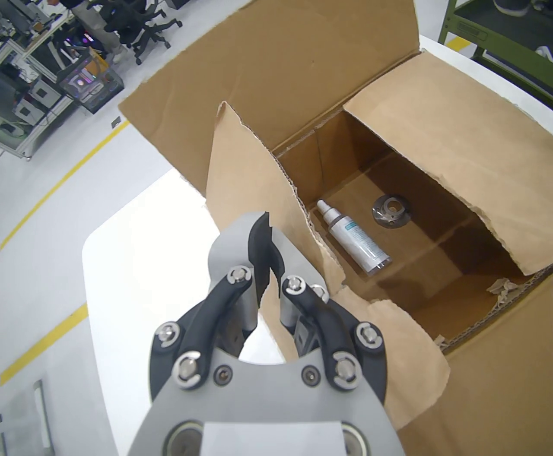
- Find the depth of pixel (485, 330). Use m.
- ~0.129 meters
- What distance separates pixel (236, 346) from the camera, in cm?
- ~8.7 centimeters
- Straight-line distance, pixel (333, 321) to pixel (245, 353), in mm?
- ~315 millimeters
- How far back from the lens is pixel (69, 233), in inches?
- ~61.9 inches
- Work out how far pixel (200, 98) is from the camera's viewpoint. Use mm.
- ~187 millimeters
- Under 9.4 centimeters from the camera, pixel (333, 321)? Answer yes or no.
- yes
